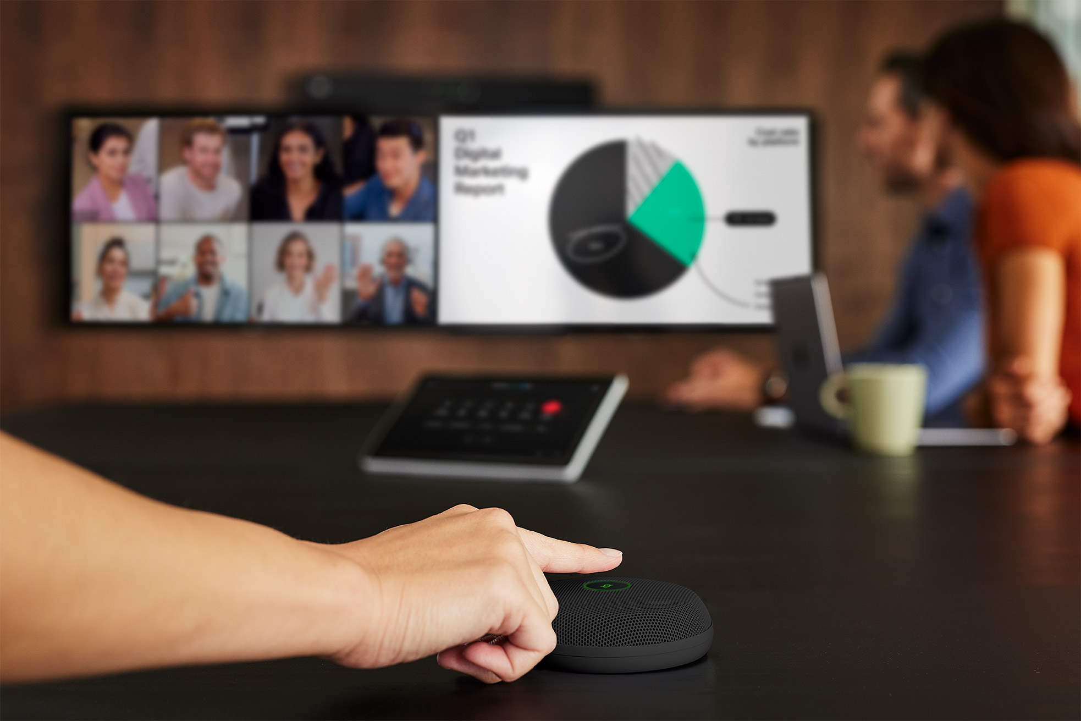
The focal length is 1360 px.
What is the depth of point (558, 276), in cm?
129.5
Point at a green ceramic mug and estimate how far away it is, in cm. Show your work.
Pixel: (879, 405)
Edge pixels: (825, 380), (921, 424)
Size in the image = √((921 − 825)² + (424 − 380)²) = 106 px
Actual size ≈ 11.1 cm
Distance = focal length × actual size ÷ size in the image = 1360 × 11.1 ÷ 106 = 142.4 cm
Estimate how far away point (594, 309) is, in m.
1.299
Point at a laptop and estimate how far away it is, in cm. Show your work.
Pixel: (824, 360)
Edge pixels: (770, 289), (1010, 444)
Size in the image = √((1010 − 770)² + (444 − 289)²) = 286 px
Actual size ≈ 32.4 cm
Distance = focal length × actual size ÷ size in the image = 1360 × 32.4 ÷ 286 = 154.1 cm
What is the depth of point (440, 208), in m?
1.276
